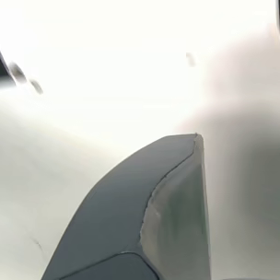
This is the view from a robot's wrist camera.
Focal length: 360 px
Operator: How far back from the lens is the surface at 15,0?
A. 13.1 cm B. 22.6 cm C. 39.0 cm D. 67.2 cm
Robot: B
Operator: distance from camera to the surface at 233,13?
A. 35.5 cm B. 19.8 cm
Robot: B
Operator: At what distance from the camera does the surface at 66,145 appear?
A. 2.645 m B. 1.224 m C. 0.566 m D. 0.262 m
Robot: D
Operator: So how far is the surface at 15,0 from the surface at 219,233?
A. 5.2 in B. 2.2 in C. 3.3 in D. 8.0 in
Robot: D
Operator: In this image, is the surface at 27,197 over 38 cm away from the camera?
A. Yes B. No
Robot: B
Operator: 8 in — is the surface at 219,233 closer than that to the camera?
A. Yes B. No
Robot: B
